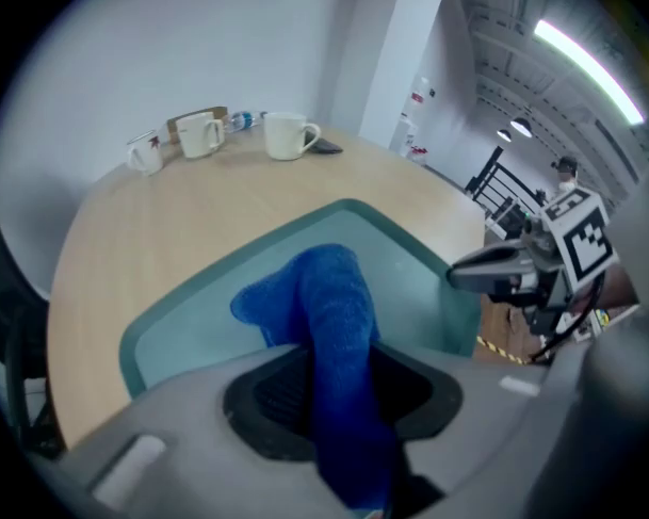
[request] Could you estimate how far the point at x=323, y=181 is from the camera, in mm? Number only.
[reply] 282
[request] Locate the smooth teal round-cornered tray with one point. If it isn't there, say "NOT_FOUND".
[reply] x=194, y=311
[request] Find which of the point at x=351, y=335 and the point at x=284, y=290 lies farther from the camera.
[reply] point at x=284, y=290
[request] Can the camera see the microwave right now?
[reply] no
